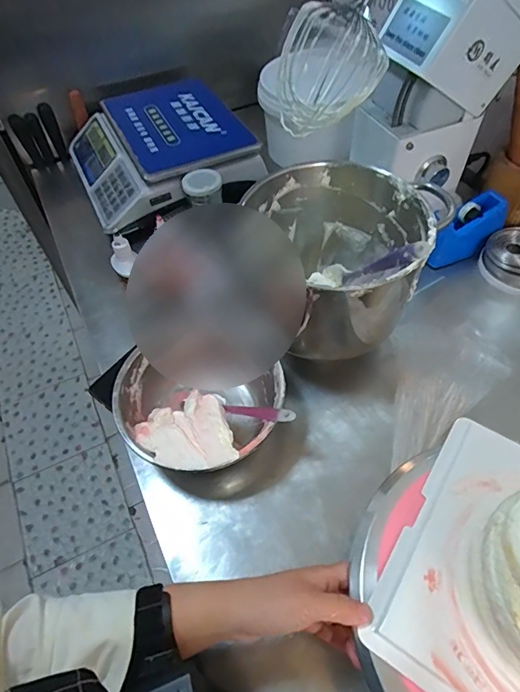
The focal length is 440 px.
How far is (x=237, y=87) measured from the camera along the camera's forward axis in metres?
1.078

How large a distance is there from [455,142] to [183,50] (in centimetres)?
77.4

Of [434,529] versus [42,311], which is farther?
[42,311]

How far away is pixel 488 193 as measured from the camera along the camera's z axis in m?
0.716

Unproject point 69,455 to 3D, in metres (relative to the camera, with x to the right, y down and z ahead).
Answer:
(-0.603, 0.349, 1.379)

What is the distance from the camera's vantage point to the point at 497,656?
32.3 centimetres

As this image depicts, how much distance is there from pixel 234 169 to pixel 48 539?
3.696 feet

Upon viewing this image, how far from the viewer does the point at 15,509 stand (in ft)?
4.233

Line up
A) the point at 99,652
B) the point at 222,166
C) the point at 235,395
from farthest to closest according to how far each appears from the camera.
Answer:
the point at 222,166, the point at 235,395, the point at 99,652

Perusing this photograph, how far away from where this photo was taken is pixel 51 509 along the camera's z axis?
1.290 metres

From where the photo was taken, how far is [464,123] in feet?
2.211

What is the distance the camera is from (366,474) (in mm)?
552

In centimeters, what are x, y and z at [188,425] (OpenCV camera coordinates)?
(-8.5, 9.5, 51.6)

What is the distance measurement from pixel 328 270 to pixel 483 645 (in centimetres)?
47.3

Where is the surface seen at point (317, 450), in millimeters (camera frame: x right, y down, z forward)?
(76, 138, 576)

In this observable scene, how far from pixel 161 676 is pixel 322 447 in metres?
0.319

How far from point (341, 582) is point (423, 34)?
0.672 metres

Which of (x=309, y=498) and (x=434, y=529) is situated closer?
(x=434, y=529)

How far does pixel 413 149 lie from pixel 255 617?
0.661m

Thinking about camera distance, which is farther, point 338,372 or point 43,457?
point 43,457

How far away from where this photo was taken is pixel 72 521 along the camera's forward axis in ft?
4.165

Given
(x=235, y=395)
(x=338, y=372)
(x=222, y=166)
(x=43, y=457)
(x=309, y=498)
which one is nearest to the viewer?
(x=309, y=498)

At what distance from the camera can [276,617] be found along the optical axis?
340mm
